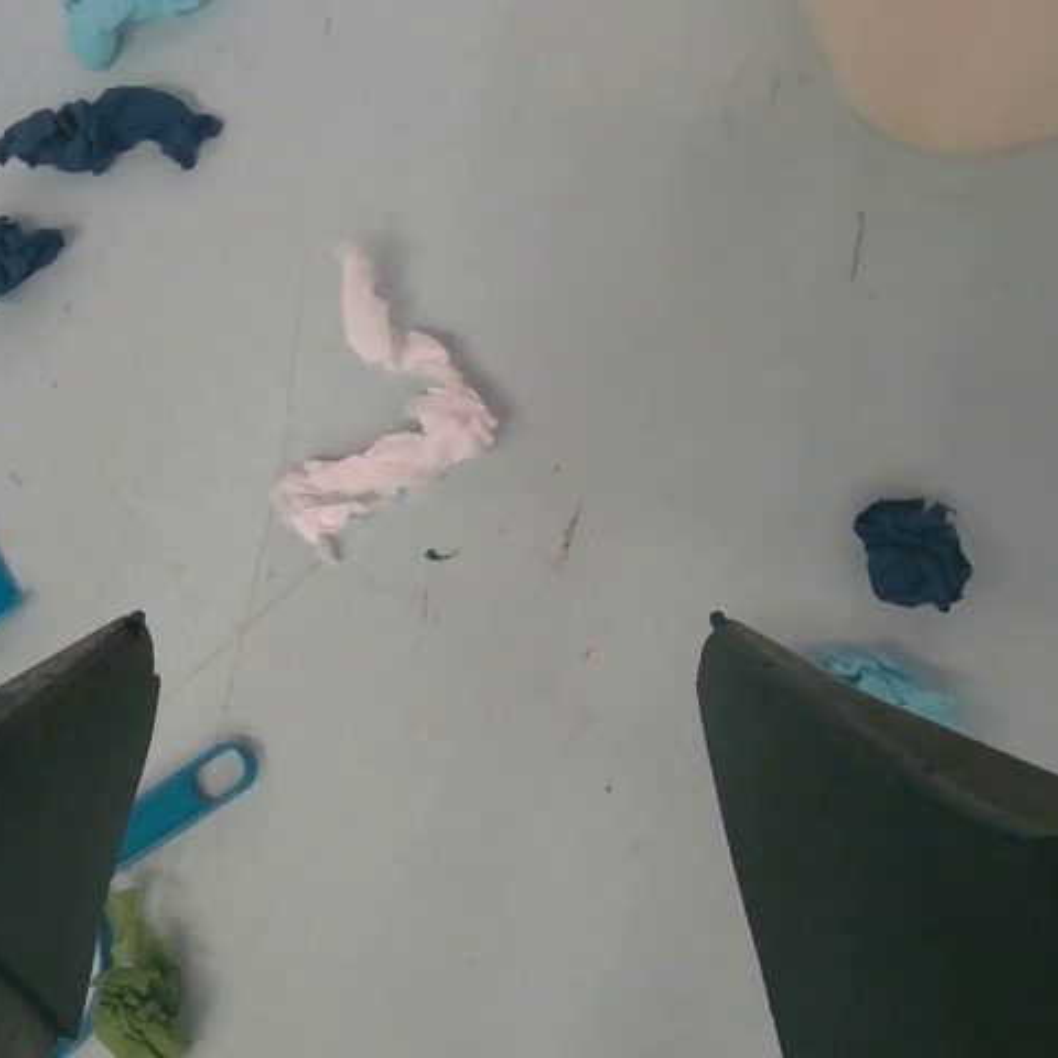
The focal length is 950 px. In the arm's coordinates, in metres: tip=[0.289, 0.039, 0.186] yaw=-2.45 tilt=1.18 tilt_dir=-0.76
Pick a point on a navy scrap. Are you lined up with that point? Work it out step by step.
Navy scrap: pixel (911, 552)
Going straight down, the gripper lands at: (575, 716)
Offset right in the picture ≈ 0.105 m
Offset up in the picture ≈ 0.045 m
Picture right, in the arm's axes = (cos(yaw), sin(yaw)) = (cos(-2.45), sin(-2.45)) = (-0.770, -0.638)
Picture up, in the arm's axes = (-sin(yaw), cos(yaw)) = (0.638, -0.770)
Move = offset right · picture right + offset up · picture up = 0.105 · (-0.770, -0.638) + 0.045 · (0.638, -0.770) = (-0.052, -0.102) m
Goal = tip + move = (0.289, 0.039) + (-0.052, -0.102) = (0.237, -0.063) m
Length of the move = √((-0.052)² + (-0.102)²) = 0.114 m
Lined up (within 0.02 m)? 0.114 ≥ 0.02, so no
